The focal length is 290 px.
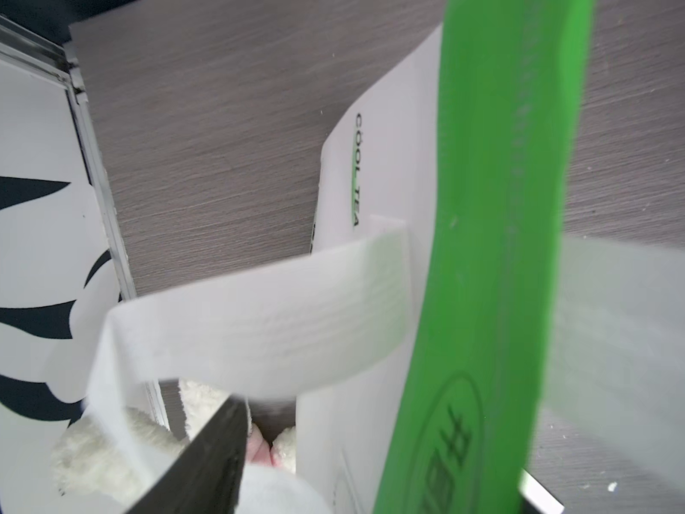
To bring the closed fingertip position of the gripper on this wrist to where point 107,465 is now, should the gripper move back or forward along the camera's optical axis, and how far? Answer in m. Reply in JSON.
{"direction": "forward", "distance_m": 0.152}

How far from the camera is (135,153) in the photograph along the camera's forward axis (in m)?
0.325

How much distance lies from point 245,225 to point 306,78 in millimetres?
163

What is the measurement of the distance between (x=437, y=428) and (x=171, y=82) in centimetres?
39.3

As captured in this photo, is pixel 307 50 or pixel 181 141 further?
pixel 181 141

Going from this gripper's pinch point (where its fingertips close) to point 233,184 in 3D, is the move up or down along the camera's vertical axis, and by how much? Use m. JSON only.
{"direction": "up", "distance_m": 0.125}

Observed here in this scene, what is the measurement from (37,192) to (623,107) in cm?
63.2

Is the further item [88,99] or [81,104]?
[81,104]

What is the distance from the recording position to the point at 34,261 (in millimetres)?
309

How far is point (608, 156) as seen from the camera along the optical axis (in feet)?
0.932

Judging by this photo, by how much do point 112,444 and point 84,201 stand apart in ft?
1.000

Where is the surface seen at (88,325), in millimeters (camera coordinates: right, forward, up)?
(-332, 358, -83)

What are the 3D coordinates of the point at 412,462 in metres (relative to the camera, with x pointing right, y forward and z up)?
(0.020, 0.087, -0.056)

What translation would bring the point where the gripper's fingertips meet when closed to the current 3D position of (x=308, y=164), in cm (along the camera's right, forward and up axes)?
(-3.2, 21.2, 14.3)

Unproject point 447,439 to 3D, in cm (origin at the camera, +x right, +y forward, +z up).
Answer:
(2.6, 7.7, -4.4)

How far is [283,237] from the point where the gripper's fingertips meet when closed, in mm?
244

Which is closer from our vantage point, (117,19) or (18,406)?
(18,406)

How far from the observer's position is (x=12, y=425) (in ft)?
0.896

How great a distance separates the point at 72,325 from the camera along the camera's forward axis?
1.112ft

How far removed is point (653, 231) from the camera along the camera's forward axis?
0.953ft

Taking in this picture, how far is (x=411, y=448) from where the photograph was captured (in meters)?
0.088

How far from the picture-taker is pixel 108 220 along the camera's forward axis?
397 millimetres

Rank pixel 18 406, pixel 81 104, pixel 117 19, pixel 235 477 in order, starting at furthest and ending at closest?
pixel 81 104, pixel 117 19, pixel 18 406, pixel 235 477

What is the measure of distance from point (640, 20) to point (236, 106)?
15.38 inches

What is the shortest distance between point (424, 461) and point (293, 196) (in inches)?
10.68

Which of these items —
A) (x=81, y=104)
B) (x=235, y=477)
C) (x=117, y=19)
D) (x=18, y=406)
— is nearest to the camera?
(x=235, y=477)

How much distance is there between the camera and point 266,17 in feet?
0.958
